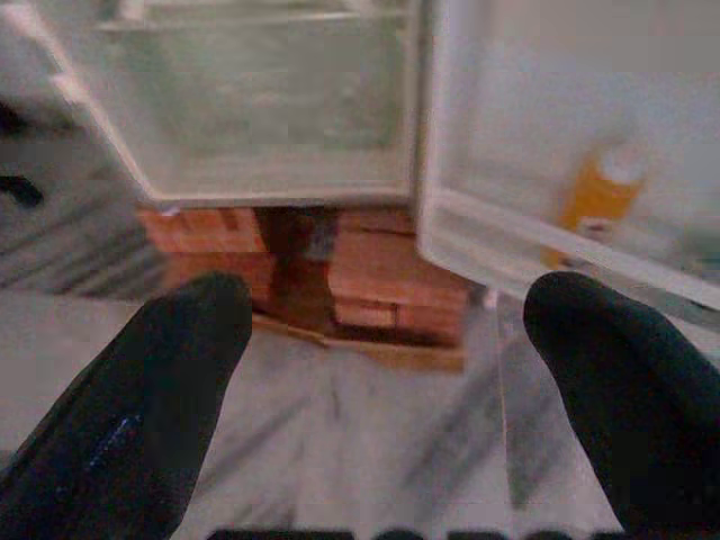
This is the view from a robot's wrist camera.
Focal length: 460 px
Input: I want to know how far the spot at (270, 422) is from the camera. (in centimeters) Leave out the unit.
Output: 75.1
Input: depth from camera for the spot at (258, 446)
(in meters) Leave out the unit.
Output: 0.734
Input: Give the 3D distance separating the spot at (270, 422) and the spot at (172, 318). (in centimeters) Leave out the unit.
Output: 73.1
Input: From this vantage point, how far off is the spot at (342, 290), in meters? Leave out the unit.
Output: 0.684
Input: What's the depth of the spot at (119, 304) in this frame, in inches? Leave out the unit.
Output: 34.9
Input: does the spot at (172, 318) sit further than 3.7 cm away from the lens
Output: yes
